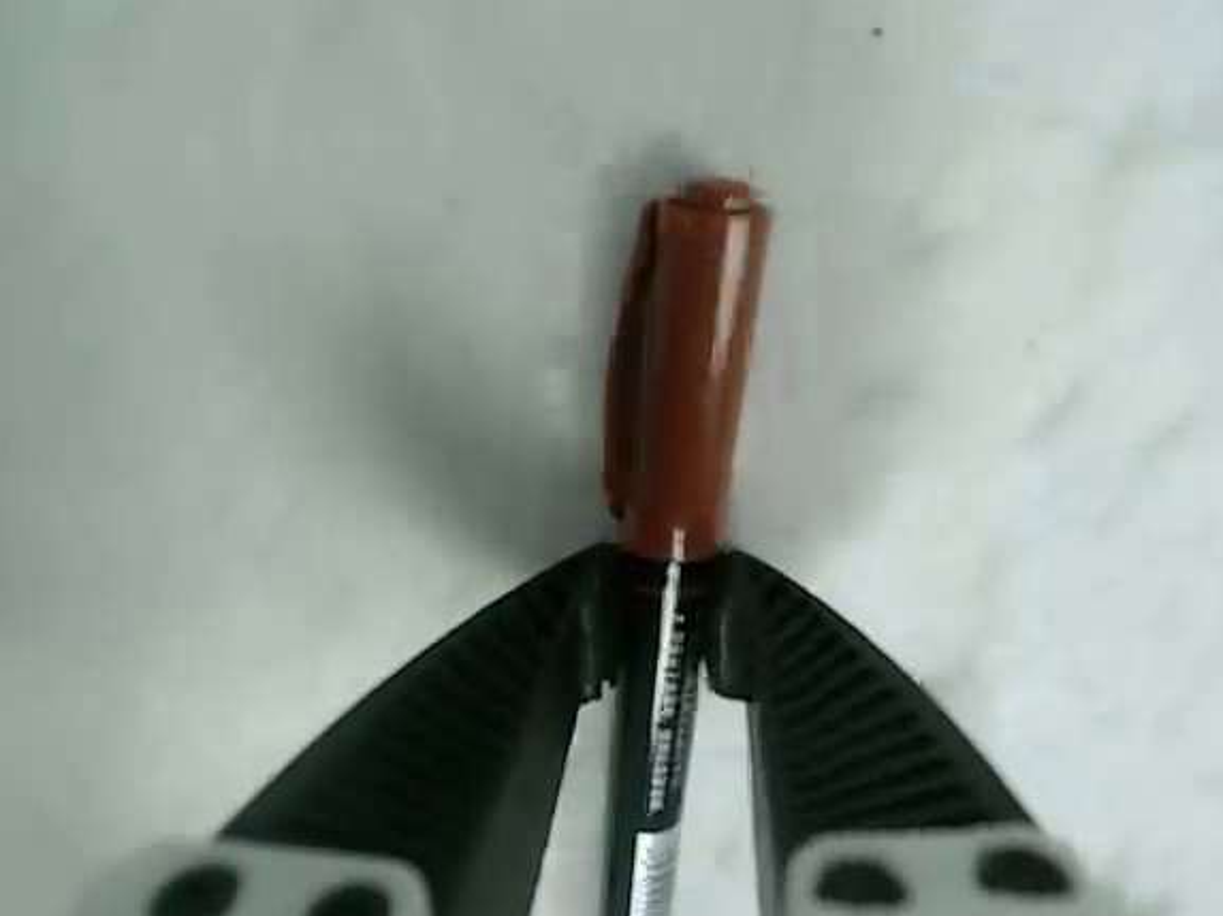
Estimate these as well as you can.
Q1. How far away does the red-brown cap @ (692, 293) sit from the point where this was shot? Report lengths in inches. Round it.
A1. 4 inches.

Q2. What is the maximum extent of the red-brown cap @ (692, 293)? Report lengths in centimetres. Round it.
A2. 5 centimetres.

